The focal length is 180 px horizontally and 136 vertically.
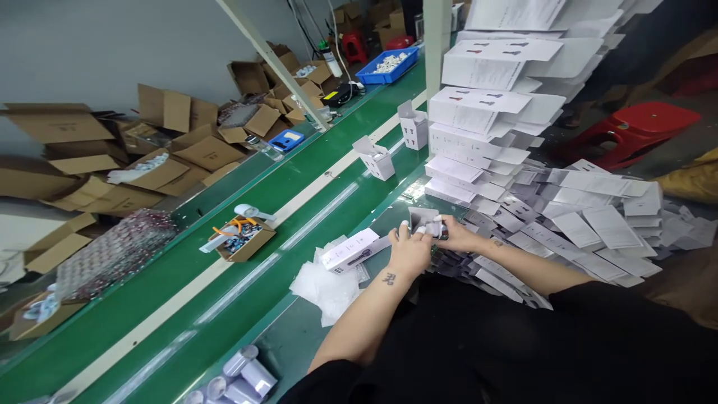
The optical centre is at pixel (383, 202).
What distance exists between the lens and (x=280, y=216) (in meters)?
0.796

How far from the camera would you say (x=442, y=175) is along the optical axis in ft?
1.932

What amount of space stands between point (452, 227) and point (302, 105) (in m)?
1.099

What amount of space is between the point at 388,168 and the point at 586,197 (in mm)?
750

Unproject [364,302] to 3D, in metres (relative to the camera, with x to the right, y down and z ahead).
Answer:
(-0.031, 0.216, 0.286)

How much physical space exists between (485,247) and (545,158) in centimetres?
194.6

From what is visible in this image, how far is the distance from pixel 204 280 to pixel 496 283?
1228mm

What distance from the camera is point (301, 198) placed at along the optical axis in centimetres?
83.1

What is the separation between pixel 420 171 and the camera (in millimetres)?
771

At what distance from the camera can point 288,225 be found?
32.13 inches

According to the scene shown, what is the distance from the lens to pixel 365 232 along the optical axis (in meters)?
0.595

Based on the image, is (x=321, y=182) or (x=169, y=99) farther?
(x=169, y=99)

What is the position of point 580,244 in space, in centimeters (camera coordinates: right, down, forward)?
(73.6, 21.2, 65.3)

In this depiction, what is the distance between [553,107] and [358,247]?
628mm

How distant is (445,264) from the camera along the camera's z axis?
3.578 ft

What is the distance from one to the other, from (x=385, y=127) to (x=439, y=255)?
39.50 inches

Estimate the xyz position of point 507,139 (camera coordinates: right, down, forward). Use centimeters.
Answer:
(30.7, -20.3, 43.4)

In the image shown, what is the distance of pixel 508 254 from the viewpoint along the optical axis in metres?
0.357

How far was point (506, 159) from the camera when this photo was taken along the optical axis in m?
0.445
